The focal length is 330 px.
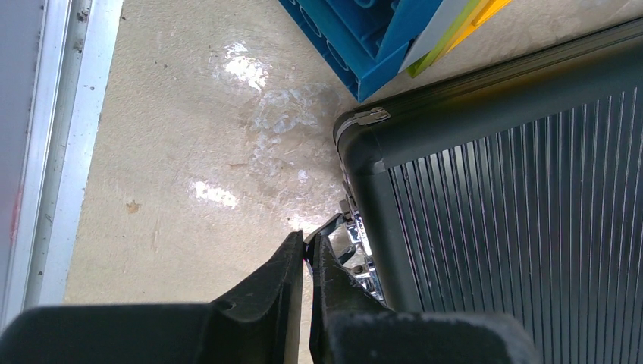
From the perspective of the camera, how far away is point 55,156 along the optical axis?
18.7 cm

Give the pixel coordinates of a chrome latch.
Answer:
(355, 244)

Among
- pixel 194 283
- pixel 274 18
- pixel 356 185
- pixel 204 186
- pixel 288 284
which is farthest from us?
pixel 194 283

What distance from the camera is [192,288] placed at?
224 millimetres

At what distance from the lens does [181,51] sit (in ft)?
0.547

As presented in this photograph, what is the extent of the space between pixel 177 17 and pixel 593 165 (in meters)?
0.205

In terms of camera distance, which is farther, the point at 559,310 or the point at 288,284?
the point at 559,310

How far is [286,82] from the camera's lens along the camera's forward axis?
0.577 ft

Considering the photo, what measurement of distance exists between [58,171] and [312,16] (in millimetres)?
183

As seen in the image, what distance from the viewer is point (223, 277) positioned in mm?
223

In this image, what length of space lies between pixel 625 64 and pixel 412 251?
111 mm

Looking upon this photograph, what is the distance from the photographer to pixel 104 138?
0.594 feet

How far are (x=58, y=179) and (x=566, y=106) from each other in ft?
0.868

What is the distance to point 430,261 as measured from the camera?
0.501 feet

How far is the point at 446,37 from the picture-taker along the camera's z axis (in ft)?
0.419

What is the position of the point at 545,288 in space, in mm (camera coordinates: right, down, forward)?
(114, 54, 167)

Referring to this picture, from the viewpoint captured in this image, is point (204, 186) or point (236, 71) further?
point (204, 186)

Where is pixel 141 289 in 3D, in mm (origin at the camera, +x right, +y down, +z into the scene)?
(-127, 71, 221)
